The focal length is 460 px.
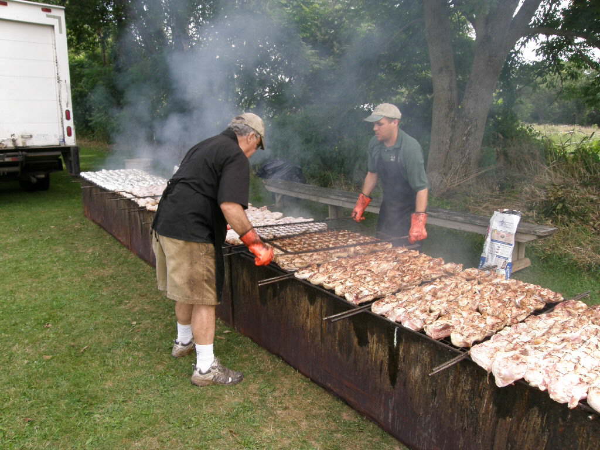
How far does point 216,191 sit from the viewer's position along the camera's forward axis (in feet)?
10.5

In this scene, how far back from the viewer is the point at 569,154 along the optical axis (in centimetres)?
752

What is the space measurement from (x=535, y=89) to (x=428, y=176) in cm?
352

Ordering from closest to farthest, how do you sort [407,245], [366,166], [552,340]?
[552,340]
[407,245]
[366,166]

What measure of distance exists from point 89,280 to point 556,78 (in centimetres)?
1037

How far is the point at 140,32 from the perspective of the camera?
44.0 feet

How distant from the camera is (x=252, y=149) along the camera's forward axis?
332 cm

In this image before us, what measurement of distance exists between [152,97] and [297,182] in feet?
21.8

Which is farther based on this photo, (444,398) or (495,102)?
(495,102)

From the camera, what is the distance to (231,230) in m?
4.93

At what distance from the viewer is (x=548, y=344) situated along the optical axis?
2309 millimetres

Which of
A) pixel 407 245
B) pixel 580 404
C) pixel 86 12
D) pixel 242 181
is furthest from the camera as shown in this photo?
pixel 86 12

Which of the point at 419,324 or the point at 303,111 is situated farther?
the point at 303,111

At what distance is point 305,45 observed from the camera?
10016mm

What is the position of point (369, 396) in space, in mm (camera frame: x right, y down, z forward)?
(441, 1090, 2953)

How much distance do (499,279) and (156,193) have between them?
5018 millimetres

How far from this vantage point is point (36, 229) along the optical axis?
26.1 feet

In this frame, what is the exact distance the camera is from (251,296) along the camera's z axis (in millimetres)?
3990

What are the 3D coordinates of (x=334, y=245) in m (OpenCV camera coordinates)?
(0.31, 0.18, 4.22)

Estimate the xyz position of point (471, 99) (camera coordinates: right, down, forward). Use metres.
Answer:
(2.83, -2.07, 7.64)

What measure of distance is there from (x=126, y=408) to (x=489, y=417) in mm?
2356

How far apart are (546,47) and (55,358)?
30.6 ft

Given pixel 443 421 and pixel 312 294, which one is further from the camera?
pixel 312 294
